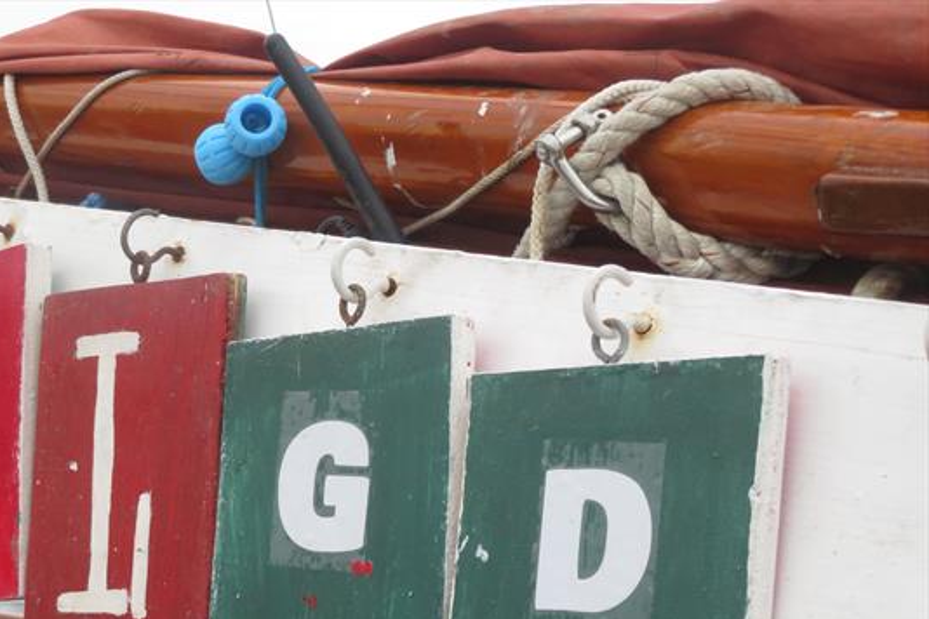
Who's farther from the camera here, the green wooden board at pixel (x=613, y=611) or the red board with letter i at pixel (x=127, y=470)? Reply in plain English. The red board with letter i is further away.
